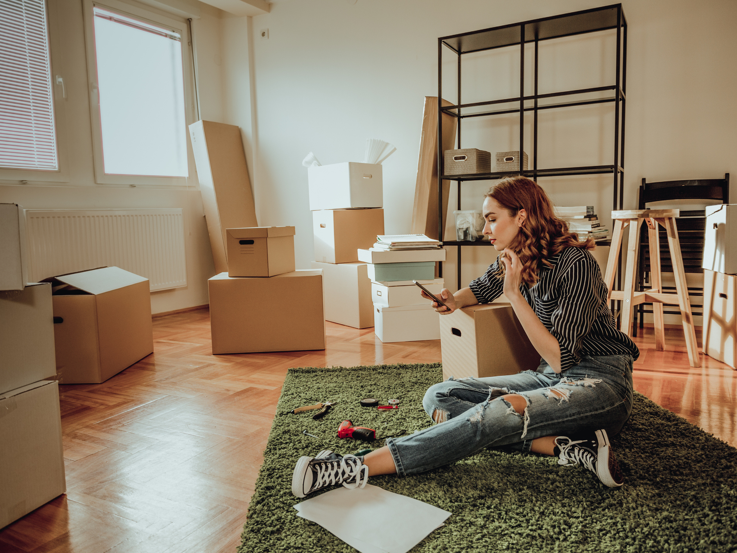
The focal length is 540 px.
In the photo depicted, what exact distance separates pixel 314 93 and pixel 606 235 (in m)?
2.48

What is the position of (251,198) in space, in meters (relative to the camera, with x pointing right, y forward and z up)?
(-0.98, 4.49, 0.65)

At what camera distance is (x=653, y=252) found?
8.56 ft

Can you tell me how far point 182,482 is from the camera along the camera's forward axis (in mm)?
1439

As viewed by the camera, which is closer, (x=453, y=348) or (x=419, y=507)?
(x=419, y=507)

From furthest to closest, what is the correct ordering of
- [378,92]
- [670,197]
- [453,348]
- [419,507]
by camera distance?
[378,92] > [670,197] > [453,348] > [419,507]

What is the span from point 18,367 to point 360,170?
2.49 m

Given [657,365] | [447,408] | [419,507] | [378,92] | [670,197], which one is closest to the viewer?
[419,507]

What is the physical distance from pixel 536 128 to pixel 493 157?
0.34 m

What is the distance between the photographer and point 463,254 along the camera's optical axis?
12.3 feet

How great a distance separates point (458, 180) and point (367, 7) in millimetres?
1574

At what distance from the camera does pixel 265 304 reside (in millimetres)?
2773

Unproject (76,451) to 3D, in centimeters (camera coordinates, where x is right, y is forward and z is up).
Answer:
(-92, 166, -55)

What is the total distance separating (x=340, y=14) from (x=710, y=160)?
8.92 ft

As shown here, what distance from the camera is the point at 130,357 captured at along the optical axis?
2635 mm

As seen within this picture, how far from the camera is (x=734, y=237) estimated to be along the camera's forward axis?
7.61 feet

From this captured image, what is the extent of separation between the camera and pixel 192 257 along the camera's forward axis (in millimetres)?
4293

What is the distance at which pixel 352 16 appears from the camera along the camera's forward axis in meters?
4.02

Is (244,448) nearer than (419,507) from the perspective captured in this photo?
No

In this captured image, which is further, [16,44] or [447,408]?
[16,44]

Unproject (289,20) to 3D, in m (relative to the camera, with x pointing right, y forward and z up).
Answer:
(-0.64, 4.30, 2.05)

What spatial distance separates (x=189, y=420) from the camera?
6.24 ft

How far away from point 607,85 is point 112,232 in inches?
130
